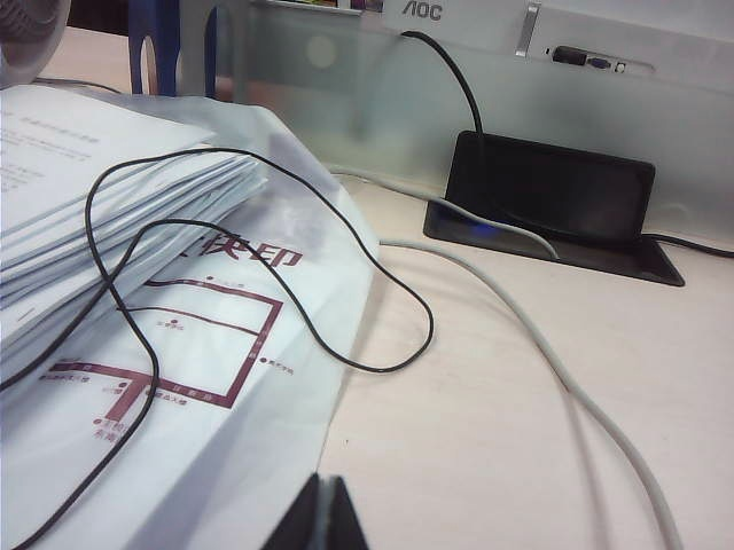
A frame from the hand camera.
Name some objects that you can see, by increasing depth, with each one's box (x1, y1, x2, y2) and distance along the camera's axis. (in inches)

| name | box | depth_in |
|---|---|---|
| white plastic bag | [2, 97, 377, 550] | 10.8 |
| grey cable | [380, 239, 684, 550] | 11.2 |
| stack of paper | [0, 86, 264, 379] | 15.0 |
| blue plastic object | [128, 0, 217, 97] | 18.8 |
| black cable | [401, 31, 487, 182] | 22.9 |
| grey cable | [326, 164, 560, 259] | 26.2 |

